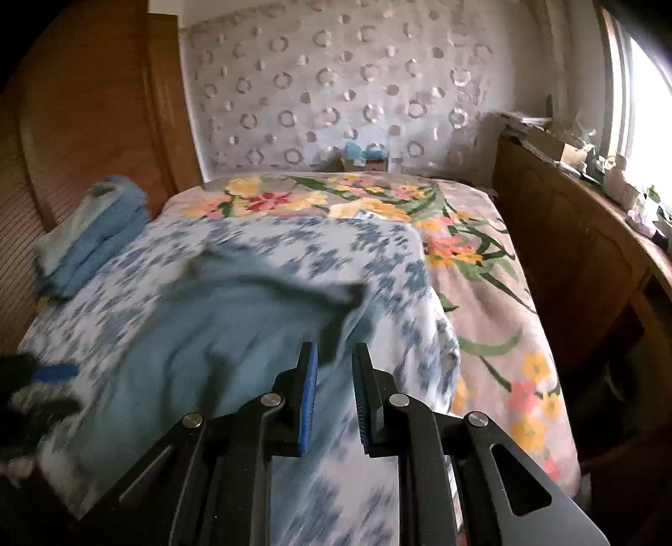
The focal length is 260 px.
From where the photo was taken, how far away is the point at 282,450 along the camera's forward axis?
0.069 m

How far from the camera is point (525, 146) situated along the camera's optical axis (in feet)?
4.285

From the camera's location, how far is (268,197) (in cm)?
102.4

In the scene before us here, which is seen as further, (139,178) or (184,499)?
(139,178)

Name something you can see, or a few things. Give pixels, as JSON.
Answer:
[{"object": "wooden headboard", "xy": [84, 105]}, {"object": "pants", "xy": [202, 328]}]

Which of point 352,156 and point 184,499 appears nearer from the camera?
point 184,499

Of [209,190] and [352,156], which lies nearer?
[209,190]

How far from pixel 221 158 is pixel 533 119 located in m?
2.511

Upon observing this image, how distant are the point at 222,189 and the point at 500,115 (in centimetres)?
202.1

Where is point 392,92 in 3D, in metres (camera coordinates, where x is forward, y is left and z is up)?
(1.577, -0.450, 1.440)

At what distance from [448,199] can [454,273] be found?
635 mm

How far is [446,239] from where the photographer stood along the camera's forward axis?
800 millimetres

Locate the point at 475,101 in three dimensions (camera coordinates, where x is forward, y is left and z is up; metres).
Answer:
(1.472, -1.082, 1.414)

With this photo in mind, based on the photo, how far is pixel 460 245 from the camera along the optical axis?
77.5 cm

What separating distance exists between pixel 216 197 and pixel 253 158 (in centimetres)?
126.5

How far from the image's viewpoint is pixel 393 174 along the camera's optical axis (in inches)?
55.11

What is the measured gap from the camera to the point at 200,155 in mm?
2045

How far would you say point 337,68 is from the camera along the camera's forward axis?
149.8cm
